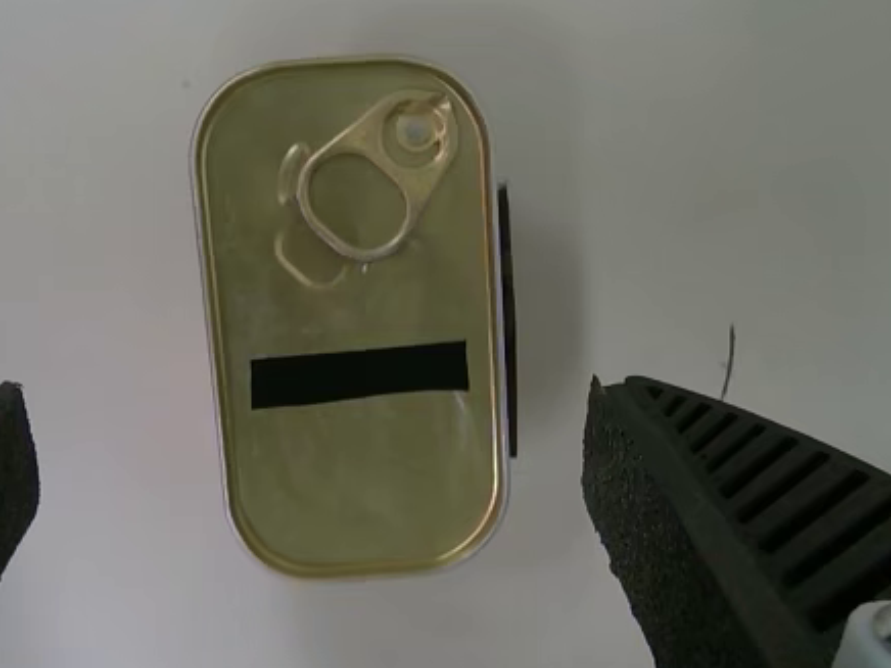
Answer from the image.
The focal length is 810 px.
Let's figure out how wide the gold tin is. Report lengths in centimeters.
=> Roughly 5.8 cm
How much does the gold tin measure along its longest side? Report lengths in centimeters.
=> Roughly 10.1 cm
